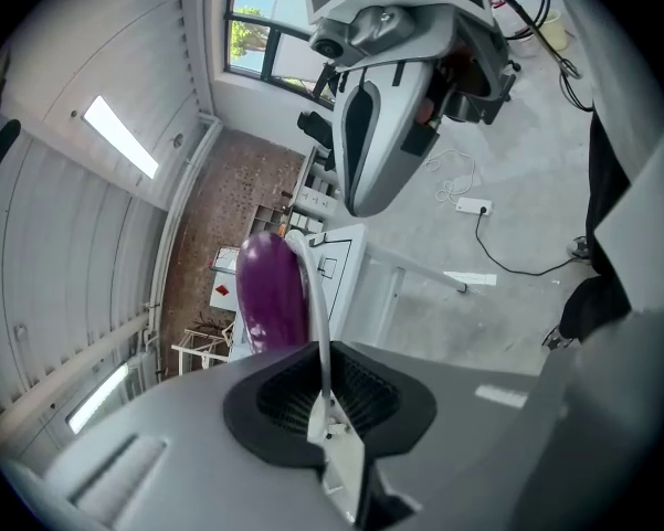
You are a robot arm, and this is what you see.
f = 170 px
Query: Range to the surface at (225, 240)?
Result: around 2.56 m
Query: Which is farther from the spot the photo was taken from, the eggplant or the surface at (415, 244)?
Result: the surface at (415, 244)
